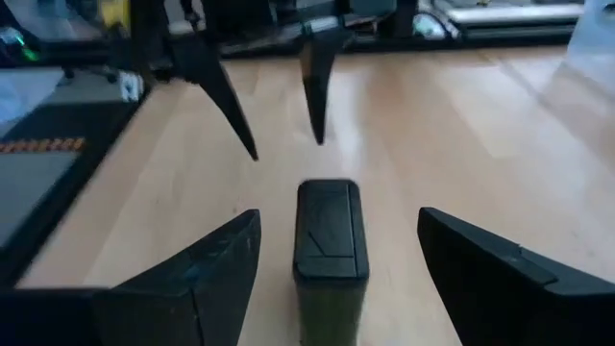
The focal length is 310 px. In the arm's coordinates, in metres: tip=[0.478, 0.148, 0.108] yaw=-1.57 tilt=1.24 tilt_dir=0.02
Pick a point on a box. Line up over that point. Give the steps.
Box: at (331, 239)
Where the gripper would land: (336, 254)
Gap right in the picture ≈ -0.002 m
Gap up in the picture ≈ 0.007 m
Picture right, in the arm's axes = (cos(yaw), sin(yaw)) = (cos(-1.57), sin(-1.57)) = (0.001, -1.000)
Picture up, in the arm's axes = (-sin(yaw), cos(yaw)) = (1.000, 0.001)
Move = gap right × picture right + gap up × picture up = -0.002 × (0.001, -1.000) + 0.007 × (1.000, 0.001) = (0.007, 0.002) m
Goal = tip + move = (0.478, 0.148) + (0.007, 0.002) = (0.485, 0.150) m
Length of the move = √(0.007² + 0.002²) = 0.007 m
Lined up already (within 0.02 m)? 0.007 < 0.02, so yes
